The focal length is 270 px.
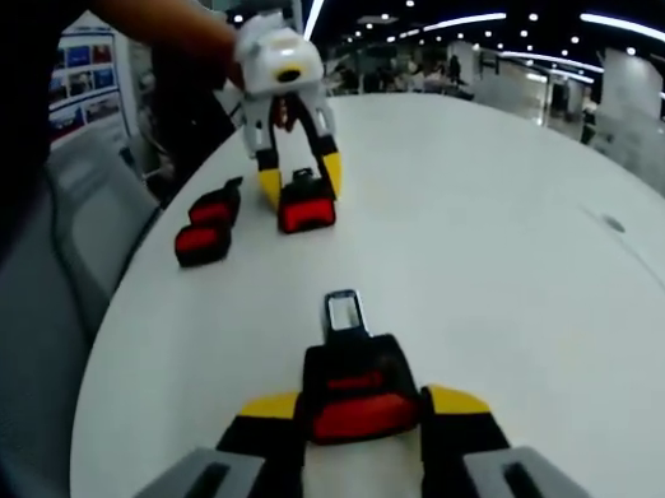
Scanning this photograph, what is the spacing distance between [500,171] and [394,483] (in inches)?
16.34

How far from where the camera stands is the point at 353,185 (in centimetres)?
32.2

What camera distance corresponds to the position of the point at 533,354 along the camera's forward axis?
120 mm

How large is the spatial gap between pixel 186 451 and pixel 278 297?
0.400 feet

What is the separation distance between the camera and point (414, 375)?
127 mm

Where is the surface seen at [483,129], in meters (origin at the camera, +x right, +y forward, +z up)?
(0.377, 0.560, 0.318)

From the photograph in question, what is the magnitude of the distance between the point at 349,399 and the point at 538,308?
0.150m

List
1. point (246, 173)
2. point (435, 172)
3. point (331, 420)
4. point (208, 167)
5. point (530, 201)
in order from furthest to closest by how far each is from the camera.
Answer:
1. point (208, 167)
2. point (246, 173)
3. point (435, 172)
4. point (530, 201)
5. point (331, 420)

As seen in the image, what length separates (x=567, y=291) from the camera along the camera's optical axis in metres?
0.151

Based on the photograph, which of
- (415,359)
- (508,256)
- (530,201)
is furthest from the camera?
(530,201)

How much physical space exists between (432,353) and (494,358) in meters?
0.039

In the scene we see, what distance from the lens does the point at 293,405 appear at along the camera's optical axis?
8.7cm

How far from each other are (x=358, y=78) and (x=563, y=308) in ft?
19.007

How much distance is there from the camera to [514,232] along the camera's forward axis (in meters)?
0.218

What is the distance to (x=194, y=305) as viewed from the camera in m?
0.188

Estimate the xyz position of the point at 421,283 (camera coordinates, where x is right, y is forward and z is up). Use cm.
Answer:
(6.2, 18.1, -2.4)

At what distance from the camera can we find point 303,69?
0.202 m

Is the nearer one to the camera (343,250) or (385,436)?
(385,436)

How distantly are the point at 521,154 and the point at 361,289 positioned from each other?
0.472 metres

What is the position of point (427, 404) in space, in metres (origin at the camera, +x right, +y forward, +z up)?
(0.035, 0.085, -0.059)

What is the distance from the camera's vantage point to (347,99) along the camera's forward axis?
1154 millimetres

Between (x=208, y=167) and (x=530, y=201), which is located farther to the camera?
(x=208, y=167)
